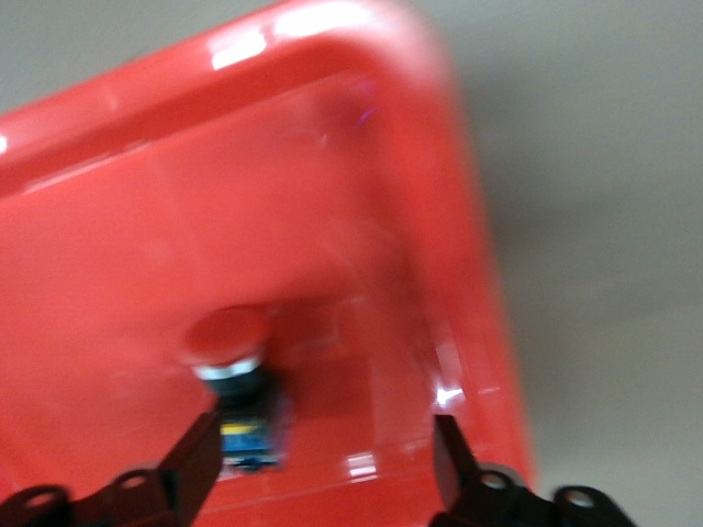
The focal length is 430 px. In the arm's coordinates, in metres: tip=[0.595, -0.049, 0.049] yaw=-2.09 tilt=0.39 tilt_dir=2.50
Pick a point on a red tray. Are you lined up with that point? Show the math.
Red tray: at (275, 164)
Where the gripper would land: (339, 340)
Error right in the picture ≈ -0.023 m
Error up in the picture ≈ 0.089 m
Picture right, in the arm's axes = (cos(yaw), sin(yaw)) = (cos(-2.09), sin(-2.09)) = (-0.496, -0.868)
Picture up, in the arm's axes = (-sin(yaw), cos(yaw)) = (0.868, -0.496)
Move = error right * picture right + error up * picture up = -0.023 * (-0.496, -0.868) + 0.089 * (0.868, -0.496) = (0.089, -0.024) m
New position = tip + move = (0.595, -0.049) + (0.089, -0.024) = (0.684, -0.073) m
Length of the move = sqrt(0.089^2 + (-0.024)^2) = 0.092 m
Lined up (within 0.02 m)? 0.092 >= 0.02, so no
